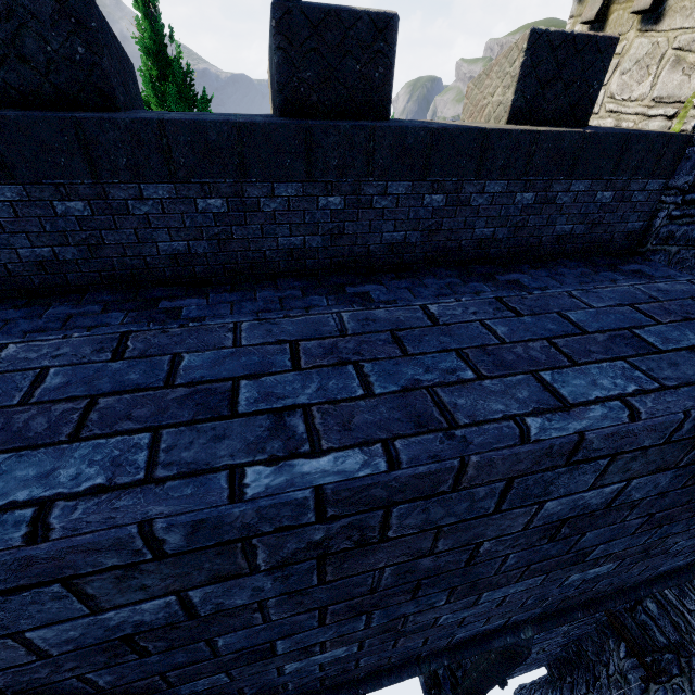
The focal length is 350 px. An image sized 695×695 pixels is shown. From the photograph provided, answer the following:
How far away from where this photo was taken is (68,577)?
37.0 inches

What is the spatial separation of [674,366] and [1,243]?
5413 mm

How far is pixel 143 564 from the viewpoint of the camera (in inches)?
39.1

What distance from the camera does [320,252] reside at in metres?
4.38

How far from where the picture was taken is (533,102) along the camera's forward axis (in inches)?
180

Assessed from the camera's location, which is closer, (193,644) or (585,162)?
(193,644)

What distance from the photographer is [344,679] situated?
2.39 meters

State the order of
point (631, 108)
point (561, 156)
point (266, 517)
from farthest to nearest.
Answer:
1. point (631, 108)
2. point (561, 156)
3. point (266, 517)

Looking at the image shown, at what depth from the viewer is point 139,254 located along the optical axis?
3.88 m

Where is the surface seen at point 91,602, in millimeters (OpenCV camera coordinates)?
(-765, 762, 1040)

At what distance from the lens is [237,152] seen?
3.55 m

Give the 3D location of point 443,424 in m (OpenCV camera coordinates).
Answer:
(0.33, 0.26, 1.18)

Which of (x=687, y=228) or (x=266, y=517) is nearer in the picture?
(x=266, y=517)

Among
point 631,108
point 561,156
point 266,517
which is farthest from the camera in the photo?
point 631,108

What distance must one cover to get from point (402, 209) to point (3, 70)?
414 centimetres

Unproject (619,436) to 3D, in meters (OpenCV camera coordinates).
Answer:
(1.00, 0.32, 1.27)

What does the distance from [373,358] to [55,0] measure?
4.45 meters

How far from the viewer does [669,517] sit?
2062 mm

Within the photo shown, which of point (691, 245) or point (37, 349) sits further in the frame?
point (691, 245)

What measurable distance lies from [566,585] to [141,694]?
260cm

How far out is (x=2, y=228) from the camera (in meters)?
3.44

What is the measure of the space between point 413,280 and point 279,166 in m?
2.08

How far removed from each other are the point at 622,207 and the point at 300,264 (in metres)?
4.83
